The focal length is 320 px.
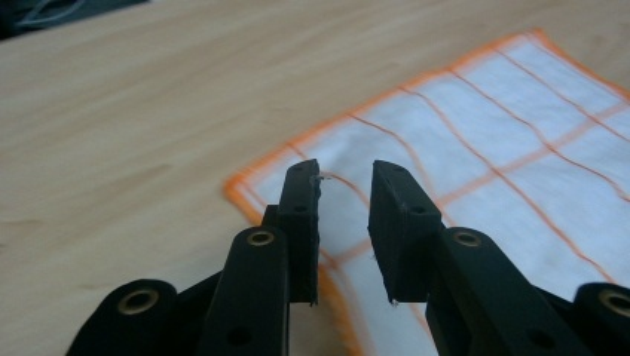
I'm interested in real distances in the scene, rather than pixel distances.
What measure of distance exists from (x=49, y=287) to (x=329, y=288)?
5.30 inches

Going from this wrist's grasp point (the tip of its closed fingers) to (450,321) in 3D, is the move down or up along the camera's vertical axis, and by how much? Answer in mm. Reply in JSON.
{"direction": "down", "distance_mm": 23}

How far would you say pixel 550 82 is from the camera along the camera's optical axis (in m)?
0.231

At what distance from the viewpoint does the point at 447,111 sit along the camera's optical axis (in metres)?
0.216

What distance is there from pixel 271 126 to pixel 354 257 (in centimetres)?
10.1

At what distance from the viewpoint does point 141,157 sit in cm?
19.8

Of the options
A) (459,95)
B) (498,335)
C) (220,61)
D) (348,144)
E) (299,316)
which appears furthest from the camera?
(220,61)

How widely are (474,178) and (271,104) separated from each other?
13.8cm

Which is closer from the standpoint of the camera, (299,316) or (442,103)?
(299,316)

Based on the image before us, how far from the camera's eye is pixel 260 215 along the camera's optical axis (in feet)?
0.572

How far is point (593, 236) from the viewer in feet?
0.541

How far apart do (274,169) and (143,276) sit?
0.286 feet

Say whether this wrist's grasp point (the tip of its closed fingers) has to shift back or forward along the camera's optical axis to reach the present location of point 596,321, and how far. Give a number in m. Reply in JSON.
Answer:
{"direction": "back", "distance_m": 0.059}

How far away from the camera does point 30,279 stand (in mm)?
157

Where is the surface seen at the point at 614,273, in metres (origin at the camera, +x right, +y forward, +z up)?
(0.144, 0.154, -0.046)

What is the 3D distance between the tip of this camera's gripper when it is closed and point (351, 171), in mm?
78

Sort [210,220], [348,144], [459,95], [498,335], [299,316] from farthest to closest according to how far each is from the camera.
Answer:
[459,95]
[348,144]
[210,220]
[299,316]
[498,335]

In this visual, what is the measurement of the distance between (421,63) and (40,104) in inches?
10.91

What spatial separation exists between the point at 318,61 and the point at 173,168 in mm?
133

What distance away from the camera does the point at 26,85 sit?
0.237 m

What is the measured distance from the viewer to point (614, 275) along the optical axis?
15.4 cm

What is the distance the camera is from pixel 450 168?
0.190 meters

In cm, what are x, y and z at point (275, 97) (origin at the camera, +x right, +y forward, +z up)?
(-2.8, 22.6, 5.7)

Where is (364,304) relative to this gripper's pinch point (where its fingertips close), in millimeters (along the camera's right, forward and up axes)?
(13, 35, -51)

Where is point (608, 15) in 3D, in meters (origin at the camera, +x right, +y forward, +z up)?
(0.253, 0.277, 0.141)

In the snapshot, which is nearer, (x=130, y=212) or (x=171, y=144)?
(x=130, y=212)
